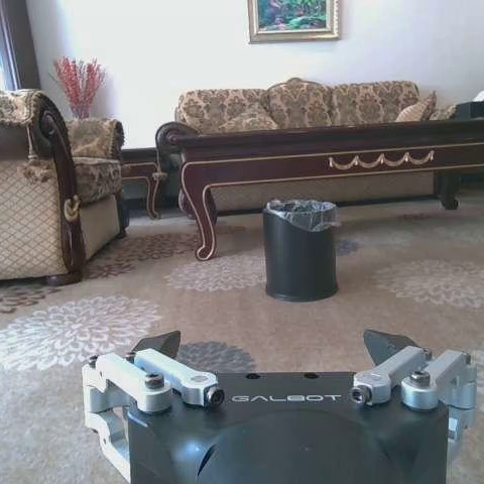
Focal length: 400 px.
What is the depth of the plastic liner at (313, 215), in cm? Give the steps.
Actual size: about 16.3 cm
Edges: (277, 215), (337, 215)
Size in the image = 337 - 277 = 60 px
Distance = focal length * actual size / size in the image = 400 * 16.3 / 60 = 108.7 cm
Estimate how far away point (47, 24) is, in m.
3.243
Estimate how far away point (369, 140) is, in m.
1.632
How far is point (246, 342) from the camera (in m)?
0.929
